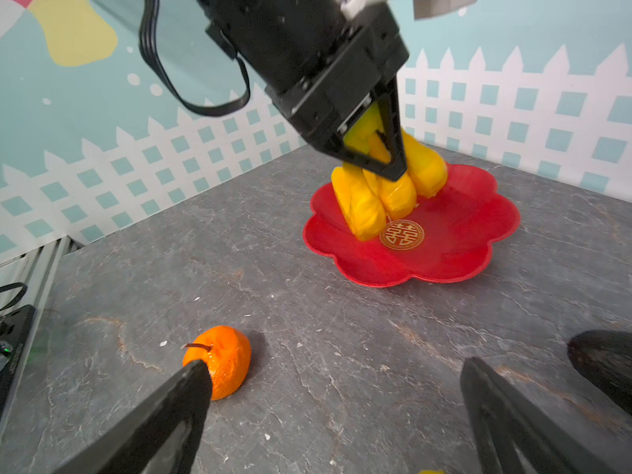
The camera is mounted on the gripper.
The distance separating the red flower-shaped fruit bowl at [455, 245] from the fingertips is 28 cm.
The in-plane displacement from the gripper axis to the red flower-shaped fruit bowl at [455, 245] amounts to 15 cm to the right and 8 cm down.
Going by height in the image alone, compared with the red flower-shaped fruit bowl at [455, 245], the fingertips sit lower.
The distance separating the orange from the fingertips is 19 cm.
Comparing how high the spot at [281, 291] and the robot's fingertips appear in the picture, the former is higher.
